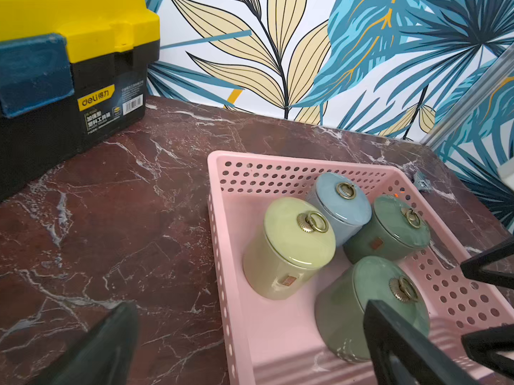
<question>The olive-green tea canister located at (292, 246), length end to end (m)? Answer in JSON.</question>
<answer>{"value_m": 0.111}</answer>
